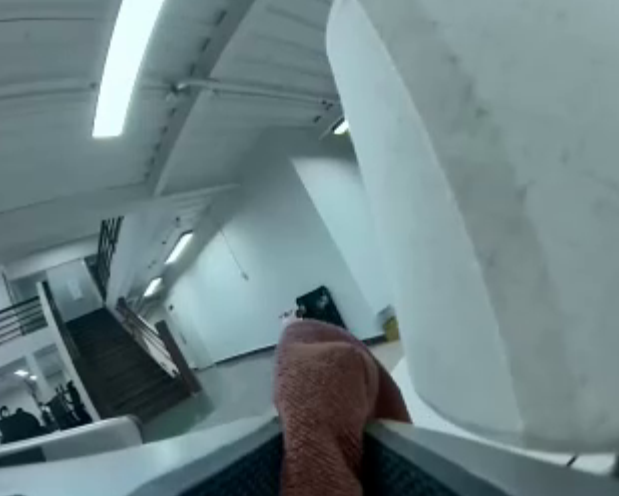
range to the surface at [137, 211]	10.4 ft.
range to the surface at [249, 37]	6.9 ft.
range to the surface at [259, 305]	14.8 ft.
